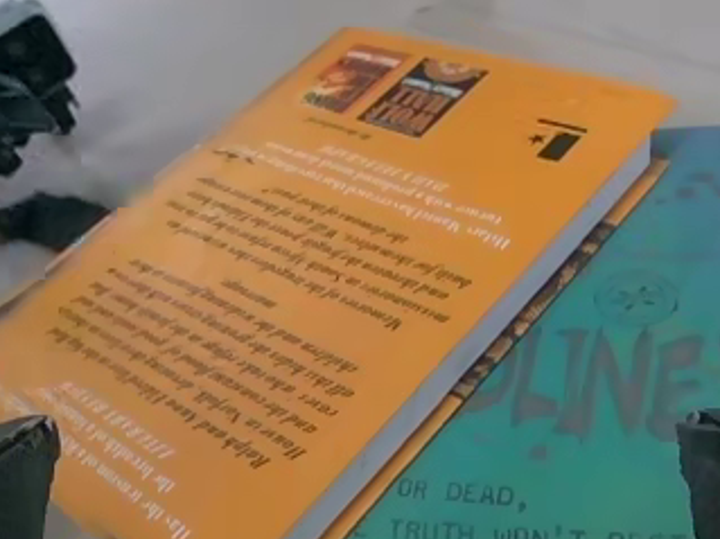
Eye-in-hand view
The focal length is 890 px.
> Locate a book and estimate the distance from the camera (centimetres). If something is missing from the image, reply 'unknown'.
(321, 285), 29 centimetres
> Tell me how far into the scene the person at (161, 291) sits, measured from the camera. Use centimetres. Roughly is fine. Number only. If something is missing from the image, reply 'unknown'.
unknown
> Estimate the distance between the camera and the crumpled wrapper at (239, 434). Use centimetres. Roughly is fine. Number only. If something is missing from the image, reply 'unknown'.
unknown
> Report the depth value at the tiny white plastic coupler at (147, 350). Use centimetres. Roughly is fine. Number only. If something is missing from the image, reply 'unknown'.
unknown
